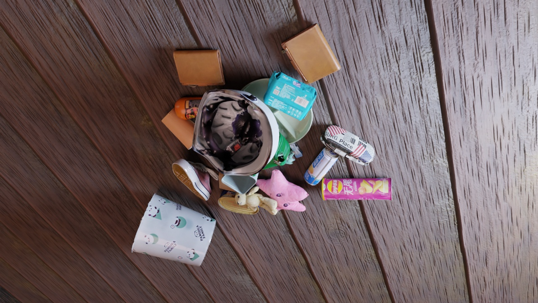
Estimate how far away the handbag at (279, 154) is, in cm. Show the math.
Opposite edges: (280, 133), (263, 169)
Physical size ≈ 11.8 cm
Size in the image = √((280 - 263)² + (169 - 133)²) = 40 px
Focal length ≈ 390 px
Distance = focal length · physical size / size in the image = 390 · 11.8 / 40 = 115.0 cm
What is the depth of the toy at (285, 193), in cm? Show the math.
Opposite edges: (271, 176), (305, 210)
Physical size ≈ 16.0 cm
Size in the image = √((305 - 271)² + (210 - 176)²) = 48 px
Distance = focal length · physical size / size in the image = 390 · 16.0 / 48 = 130.0 cm
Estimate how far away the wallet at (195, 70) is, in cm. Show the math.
Opposite edges: (175, 67), (222, 67)
Physical size ≈ 13.0 cm
Size in the image = 222 - 175 = 47 px
Distance = focal length · physical size / size in the image = 390 · 13.0 / 47 = 107.9 cm
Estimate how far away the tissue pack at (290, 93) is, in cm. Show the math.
Opposite edges: (268, 84), (312, 105)
Physical size ≈ 13.1 cm
Size in the image = √((312 - 268)² + (105 - 84)²) = 49 px
Distance = focal length · physical size / size in the image = 390 · 13.1 / 49 = 104.3 cm
